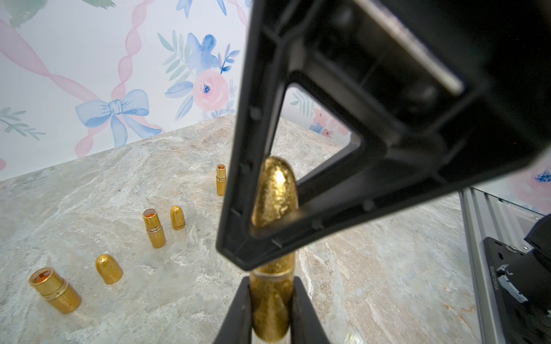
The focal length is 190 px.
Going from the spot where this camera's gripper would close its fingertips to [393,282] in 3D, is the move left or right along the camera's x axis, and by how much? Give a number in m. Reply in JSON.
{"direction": "right", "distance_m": 0.181}

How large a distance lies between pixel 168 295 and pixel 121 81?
44.4 cm

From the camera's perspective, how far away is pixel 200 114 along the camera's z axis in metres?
0.63

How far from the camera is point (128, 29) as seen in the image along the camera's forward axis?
40.8 cm

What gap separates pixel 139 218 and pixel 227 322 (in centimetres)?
32.9

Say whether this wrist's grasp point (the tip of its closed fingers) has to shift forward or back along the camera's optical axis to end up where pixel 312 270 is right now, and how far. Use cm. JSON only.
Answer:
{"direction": "forward", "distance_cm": 19.2}

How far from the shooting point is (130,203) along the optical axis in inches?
13.40

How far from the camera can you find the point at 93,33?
371 millimetres

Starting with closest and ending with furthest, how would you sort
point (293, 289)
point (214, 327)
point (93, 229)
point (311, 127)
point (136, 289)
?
point (293, 289)
point (214, 327)
point (136, 289)
point (93, 229)
point (311, 127)

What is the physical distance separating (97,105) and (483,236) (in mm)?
840

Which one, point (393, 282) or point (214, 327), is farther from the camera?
point (393, 282)

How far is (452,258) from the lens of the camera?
1.104 feet

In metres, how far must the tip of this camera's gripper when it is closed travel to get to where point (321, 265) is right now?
0.23

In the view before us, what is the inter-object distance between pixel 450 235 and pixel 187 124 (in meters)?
0.71

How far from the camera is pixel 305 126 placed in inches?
29.37

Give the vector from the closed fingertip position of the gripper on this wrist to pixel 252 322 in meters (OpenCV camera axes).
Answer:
(-0.007, 0.002, -0.023)

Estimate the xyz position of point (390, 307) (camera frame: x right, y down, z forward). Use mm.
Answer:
(160, 169, 260)

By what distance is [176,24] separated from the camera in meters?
0.47

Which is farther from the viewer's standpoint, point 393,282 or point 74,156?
point 74,156

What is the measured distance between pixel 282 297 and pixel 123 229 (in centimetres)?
32.6

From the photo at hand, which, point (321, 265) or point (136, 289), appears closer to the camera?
point (136, 289)

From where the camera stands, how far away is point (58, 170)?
0.38m

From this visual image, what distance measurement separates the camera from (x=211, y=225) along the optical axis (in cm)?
32.7

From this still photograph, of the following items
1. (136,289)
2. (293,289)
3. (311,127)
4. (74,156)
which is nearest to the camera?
(293,289)

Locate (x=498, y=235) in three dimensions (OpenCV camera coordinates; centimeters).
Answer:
(45.9, 11.6, 39.0)

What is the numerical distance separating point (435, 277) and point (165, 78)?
2.269ft

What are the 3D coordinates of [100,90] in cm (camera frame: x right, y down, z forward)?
(-36.5, -16.8, 41.3)
